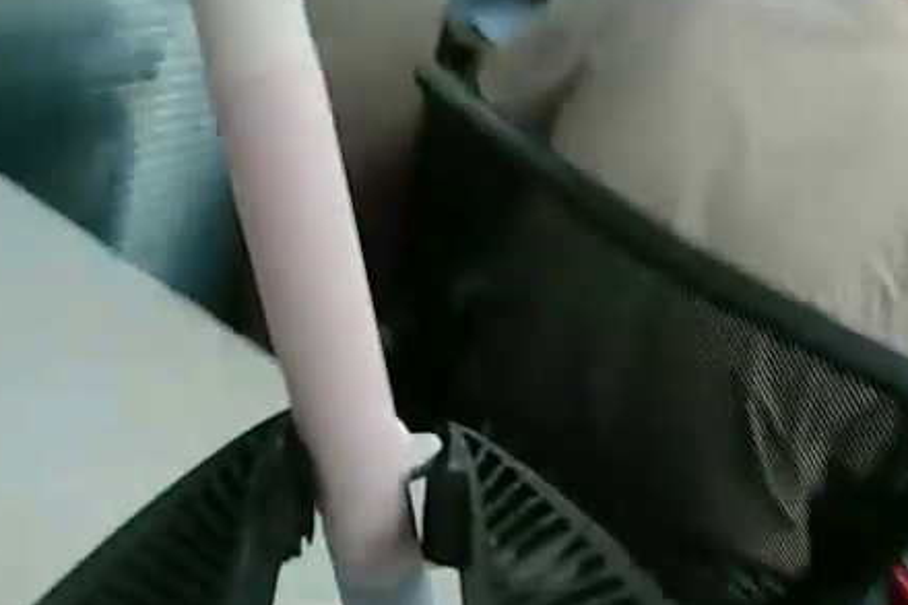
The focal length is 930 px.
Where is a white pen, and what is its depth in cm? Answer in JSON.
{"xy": [285, 178], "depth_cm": 12.1}
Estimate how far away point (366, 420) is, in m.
0.130
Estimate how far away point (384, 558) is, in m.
0.136
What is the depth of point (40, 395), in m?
0.536
